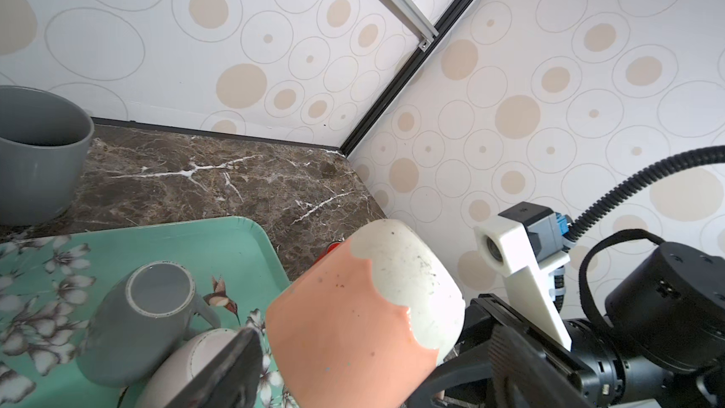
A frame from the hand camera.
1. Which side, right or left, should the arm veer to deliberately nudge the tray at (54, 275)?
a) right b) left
b) left
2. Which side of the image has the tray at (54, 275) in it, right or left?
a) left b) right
a) left
